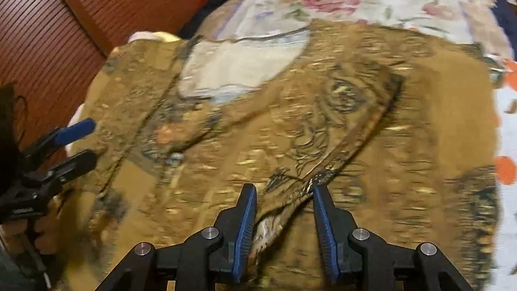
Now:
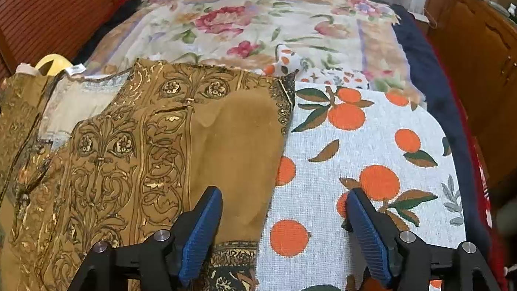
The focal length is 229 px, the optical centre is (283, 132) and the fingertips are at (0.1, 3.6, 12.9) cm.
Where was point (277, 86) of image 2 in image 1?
[473, 51]
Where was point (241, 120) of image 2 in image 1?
[465, 73]
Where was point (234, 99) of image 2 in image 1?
[447, 58]
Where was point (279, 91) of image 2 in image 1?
[477, 55]
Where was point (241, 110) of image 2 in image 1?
[461, 66]
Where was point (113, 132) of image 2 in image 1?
[324, 80]
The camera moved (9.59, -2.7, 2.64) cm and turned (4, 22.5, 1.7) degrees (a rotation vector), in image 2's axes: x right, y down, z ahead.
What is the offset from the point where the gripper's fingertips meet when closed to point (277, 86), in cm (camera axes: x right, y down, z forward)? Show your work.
Match in image 1: (473, 51)
Lens distortion: too large to triangulate
Depth ≈ 16.5 cm
Right of the camera = (x − centre x) × depth / focal length = (277 − 283) × 16.5 / 229 = -0.4 cm
Down from the camera = (y − centre y) × depth / focal length = (86 − 132) × 16.5 / 229 = -3.3 cm
Offset = (right, down, depth) − fingertips = (-0.4, -3.3, 16.5) − (0.1, 3.6, 12.9) = (-0.5, -6.9, 3.6) cm
Is that point where the fingertips would close? no
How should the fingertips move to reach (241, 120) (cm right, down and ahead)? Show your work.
Match in image 1: (465, 73)
Lens distortion: too large to triangulate
Depth ≈ 14.7 cm
Right of the camera = (x − centre x) × depth / focal length = (241 − 283) × 14.7 / 229 = -2.7 cm
Down from the camera = (y − centre y) × depth / focal length = (120 − 132) × 14.7 / 229 = -0.8 cm
Offset = (right, down, depth) − fingertips = (-2.7, -0.8, 14.7) − (0.1, 3.6, 12.9) = (-2.8, -4.4, 1.8) cm
Is that point where the fingertips would close? no
